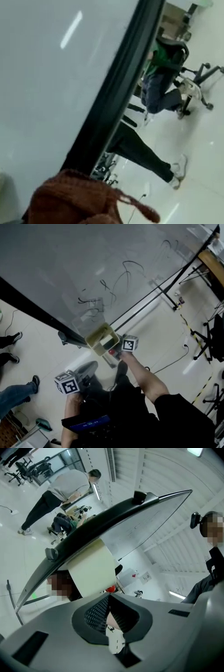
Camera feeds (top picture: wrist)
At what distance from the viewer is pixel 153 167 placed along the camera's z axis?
1226mm

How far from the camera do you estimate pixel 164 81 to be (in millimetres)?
1457

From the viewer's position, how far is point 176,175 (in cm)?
130.4

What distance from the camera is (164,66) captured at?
4.665 feet

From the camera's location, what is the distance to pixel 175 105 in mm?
1552

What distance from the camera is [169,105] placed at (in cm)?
148.3

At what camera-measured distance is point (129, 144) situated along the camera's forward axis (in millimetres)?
1163
